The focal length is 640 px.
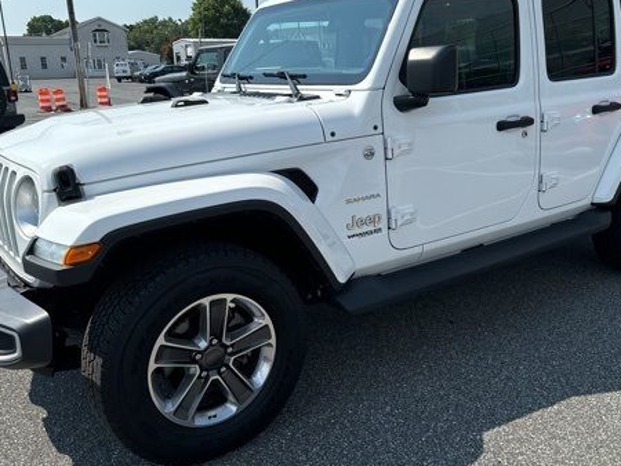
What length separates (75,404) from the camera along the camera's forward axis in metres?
3.17

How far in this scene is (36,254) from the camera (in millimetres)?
2378

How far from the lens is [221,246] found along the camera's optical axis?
2.60 m

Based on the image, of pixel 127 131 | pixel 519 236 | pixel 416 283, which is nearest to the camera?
pixel 127 131

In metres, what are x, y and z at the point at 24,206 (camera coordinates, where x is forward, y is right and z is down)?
(2.65, -1.15, -0.11)

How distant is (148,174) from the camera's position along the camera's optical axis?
8.17ft

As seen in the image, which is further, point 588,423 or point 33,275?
point 588,423

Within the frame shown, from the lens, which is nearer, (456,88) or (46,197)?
(46,197)

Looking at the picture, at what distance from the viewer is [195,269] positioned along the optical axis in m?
2.48

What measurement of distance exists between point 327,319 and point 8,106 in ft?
31.5

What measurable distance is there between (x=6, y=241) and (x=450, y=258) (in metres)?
2.13

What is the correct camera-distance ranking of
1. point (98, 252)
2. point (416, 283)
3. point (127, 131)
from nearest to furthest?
point (98, 252), point (127, 131), point (416, 283)

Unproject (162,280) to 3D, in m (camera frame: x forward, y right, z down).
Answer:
(2.42, -0.55, 0.18)

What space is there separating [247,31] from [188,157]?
1.95 metres

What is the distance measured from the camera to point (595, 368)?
3.24 meters

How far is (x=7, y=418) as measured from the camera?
309cm

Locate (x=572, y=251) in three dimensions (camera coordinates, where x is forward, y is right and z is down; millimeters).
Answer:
(5087, 2115, 150)

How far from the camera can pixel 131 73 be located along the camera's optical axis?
63.2 meters

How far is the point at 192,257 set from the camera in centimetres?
251

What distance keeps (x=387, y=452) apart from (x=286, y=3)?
2680mm

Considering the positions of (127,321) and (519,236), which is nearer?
(127,321)

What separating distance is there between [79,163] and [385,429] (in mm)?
1691

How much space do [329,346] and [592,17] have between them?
101 inches
